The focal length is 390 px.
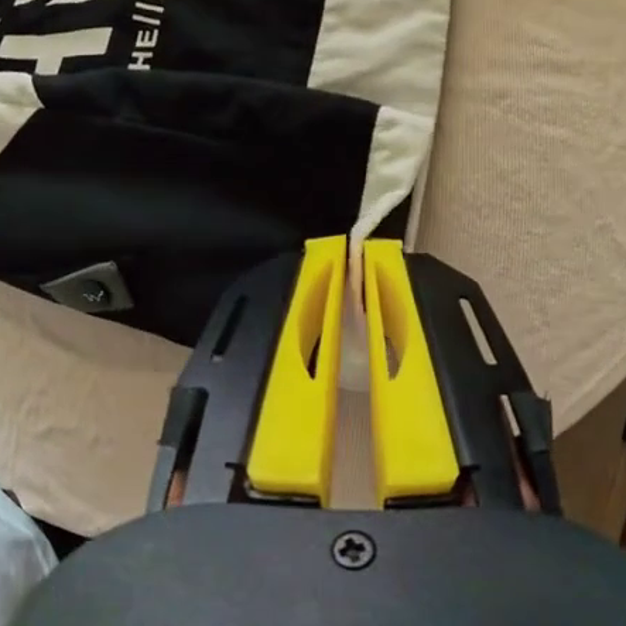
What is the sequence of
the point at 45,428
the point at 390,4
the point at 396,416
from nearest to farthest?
the point at 396,416, the point at 390,4, the point at 45,428

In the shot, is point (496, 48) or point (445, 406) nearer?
point (445, 406)

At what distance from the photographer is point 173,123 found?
18.1cm

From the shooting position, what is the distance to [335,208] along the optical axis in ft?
0.590

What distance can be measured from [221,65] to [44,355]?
0.747ft

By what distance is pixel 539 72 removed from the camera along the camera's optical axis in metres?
0.163

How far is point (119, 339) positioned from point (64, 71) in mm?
179

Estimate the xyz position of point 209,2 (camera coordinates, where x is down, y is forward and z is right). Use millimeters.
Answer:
(-172, 175, -63)

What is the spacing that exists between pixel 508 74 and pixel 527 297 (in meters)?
0.120

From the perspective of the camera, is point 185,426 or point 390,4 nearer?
point 185,426

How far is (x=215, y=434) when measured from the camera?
0.071m

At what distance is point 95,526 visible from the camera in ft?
0.882

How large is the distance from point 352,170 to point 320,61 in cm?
6.2

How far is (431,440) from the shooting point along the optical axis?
0.068 meters

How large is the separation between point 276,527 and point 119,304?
182 millimetres

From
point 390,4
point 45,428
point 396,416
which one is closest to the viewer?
point 396,416

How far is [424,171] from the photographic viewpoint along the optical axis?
0.565 feet

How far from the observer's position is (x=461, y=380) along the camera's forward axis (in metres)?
0.076

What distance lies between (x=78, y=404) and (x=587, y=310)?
322 mm

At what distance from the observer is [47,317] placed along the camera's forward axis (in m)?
0.245

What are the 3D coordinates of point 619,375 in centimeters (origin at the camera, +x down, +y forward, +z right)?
(4.1, 17.9, 16.8)

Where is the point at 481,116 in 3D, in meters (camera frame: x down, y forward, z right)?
(-0.099, 0.174, 0.086)

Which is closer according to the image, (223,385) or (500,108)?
(223,385)
